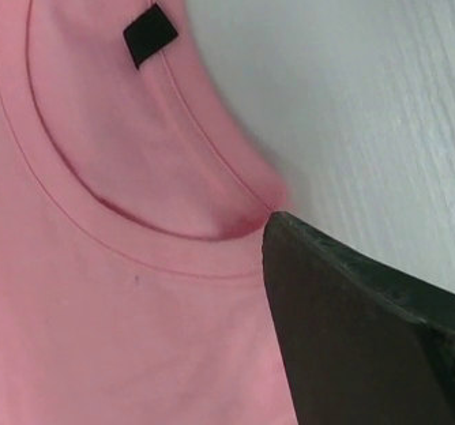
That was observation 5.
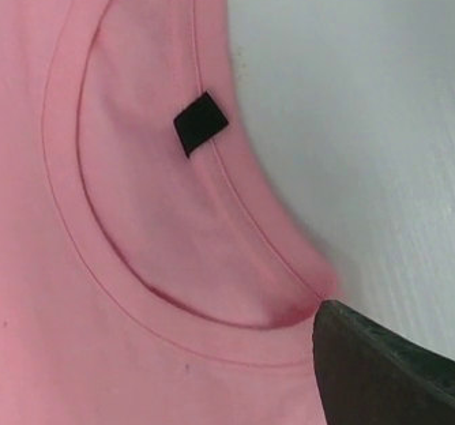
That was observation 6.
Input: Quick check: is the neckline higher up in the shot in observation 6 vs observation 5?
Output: no
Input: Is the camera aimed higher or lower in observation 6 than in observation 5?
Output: higher
